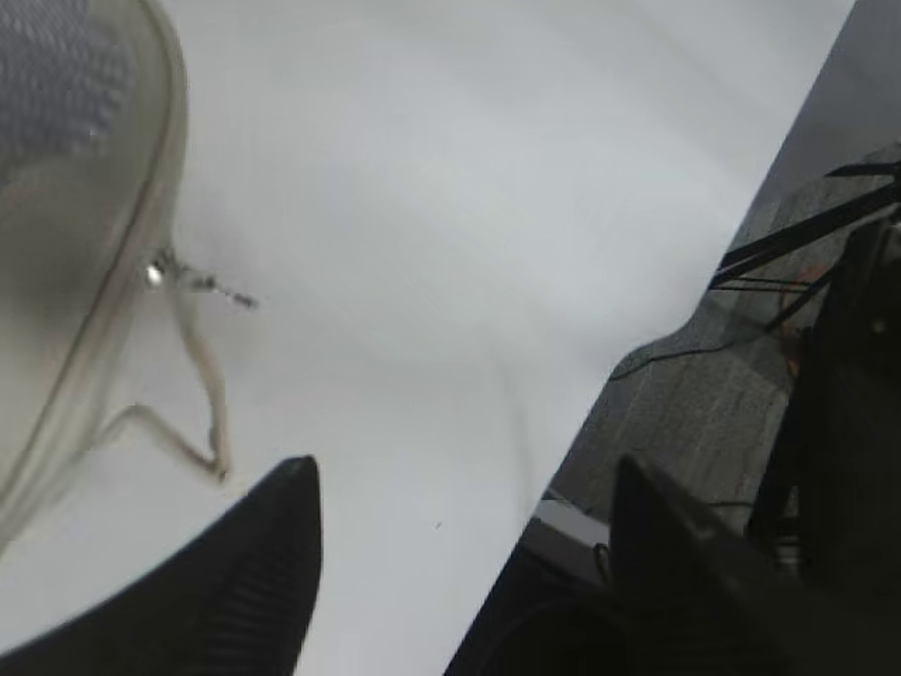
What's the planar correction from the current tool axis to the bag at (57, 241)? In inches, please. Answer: 3.4 in left, 1.5 in up
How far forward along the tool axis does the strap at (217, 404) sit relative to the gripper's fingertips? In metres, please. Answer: 0.155 m
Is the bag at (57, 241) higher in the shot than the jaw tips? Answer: Yes
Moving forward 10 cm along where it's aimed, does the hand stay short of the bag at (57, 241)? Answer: No
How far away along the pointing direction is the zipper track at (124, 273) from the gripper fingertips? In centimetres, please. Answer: 4.6 cm
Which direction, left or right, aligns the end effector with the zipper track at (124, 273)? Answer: Left
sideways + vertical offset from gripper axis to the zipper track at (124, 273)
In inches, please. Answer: 2.9 in left, 1.2 in up
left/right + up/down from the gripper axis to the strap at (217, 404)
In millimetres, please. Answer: 100 mm left, 62 mm down
